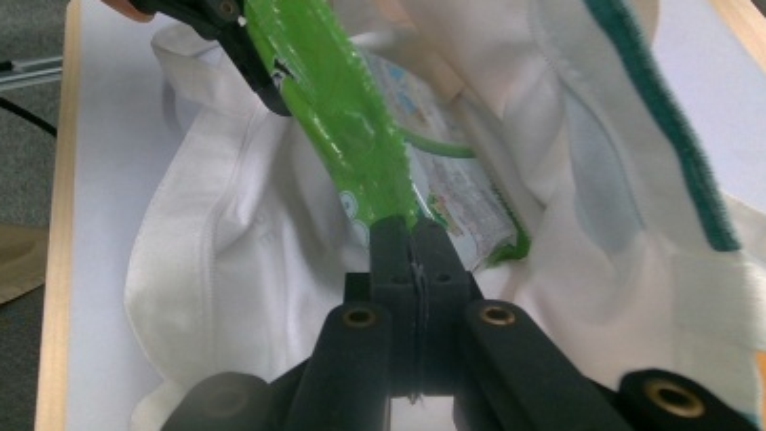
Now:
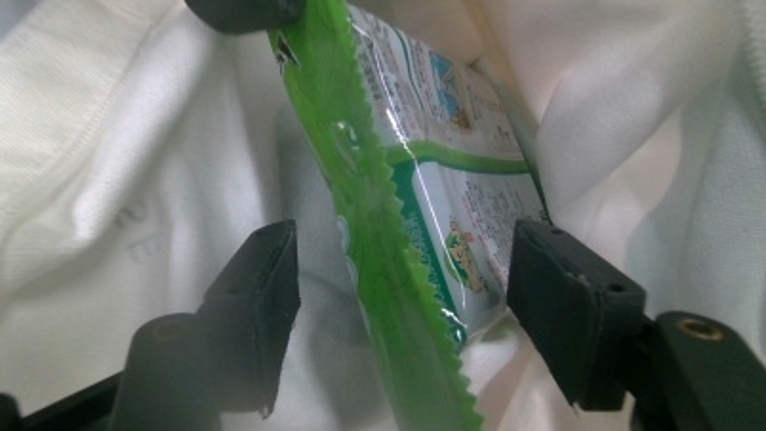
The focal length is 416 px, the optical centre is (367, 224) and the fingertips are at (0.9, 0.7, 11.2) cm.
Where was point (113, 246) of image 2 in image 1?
[252, 237]
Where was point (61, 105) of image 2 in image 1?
[217, 167]
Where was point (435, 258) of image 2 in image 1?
[422, 213]
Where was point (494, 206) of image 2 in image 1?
[455, 180]
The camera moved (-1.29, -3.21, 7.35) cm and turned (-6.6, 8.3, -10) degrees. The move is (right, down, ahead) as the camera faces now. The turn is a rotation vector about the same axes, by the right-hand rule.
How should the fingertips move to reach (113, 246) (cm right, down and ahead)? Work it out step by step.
In image 1: (252, 237)
Lens distortion: small
Corrected for the turn = (252, 237) rotated by (6.6, -8.3, 10) degrees = (187, 162)
Shift in y = 162 - 246 = -84 px
Pixels from centre = 162 - 224 = -62 px
Depth = (focal length · move down - pixels from centre · move ahead) / shift = (416 · (-3.21) - (-62) · 7.35) / (-84) = (-1335.36 - (-455.7)) / (-84) = -879.66 / (-84) = 10.5 cm
Right of the camera = (x - centre x) · depth / focal length = (113 - 367) · 10.5 / 416 = -6.4 cm
Down from the camera = (y - centre y) · depth / focal length = (246 - 224) · 10.5 / 416 = 0.6 cm
From the fingertips = (right, down, depth) - fingertips = (-6.4, 0.6, 10.5) - (0.9, 0.7, 11.2) = (-7.3, -0.1, -0.7) cm
Would the fingertips close on that exact spot? no
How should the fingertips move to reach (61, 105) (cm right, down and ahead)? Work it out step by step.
In image 1: (217, 167)
Lens distortion: small
Corrected for the turn = (217, 167) rotated by (6.6, -8.3, 10) degrees = (158, 78)
Shift in x = 158 - 61 = 97 px
Pixels from centre = 158 - 367 = -209 px
Depth = (focal length · move right - pixels from centre · move ahead) / shift = (416 · (-1.29) - (-209) · 7.35) / 97 = (-536.64 - (-1536.15)) / 97 = 999.51 / 97 = 10.3 cm
Right of the camera = (x - centre x) · depth / focal length = (61 - 367) · 10.3 / 416 = -7.6 cm
Down from the camera = (y - centre y) · depth / focal length = (105 - 224) · 10.3 / 416 = -2.9 cm
From the fingertips = (right, down, depth) - fingertips = (-7.6, -2.9, 10.3) - (0.9, 0.7, 11.2) = (-8.5, -3.6, -0.9) cm
Would the fingertips close on that exact spot? no
